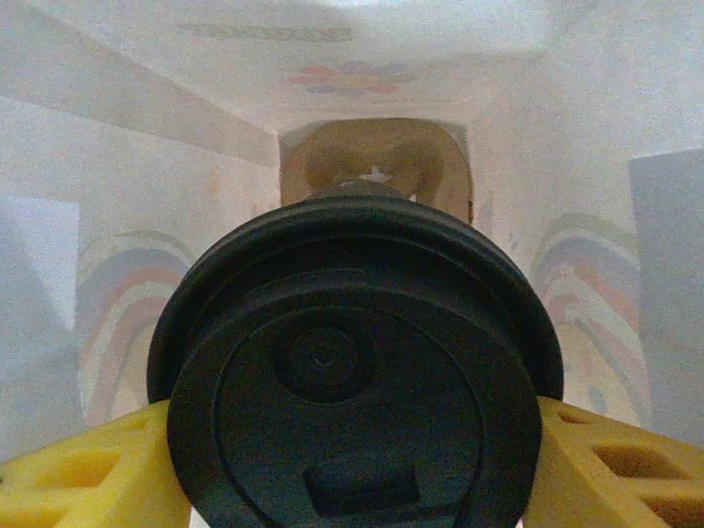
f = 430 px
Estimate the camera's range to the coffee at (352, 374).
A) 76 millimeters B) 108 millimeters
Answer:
A
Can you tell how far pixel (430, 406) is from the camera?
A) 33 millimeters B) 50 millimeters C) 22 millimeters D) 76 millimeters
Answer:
D
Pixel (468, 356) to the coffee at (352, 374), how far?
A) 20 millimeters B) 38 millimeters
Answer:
A
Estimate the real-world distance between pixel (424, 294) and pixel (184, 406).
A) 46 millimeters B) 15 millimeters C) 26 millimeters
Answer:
A
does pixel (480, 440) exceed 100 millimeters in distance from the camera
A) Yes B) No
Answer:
B
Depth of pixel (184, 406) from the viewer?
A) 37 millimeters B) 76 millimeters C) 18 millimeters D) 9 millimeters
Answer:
B
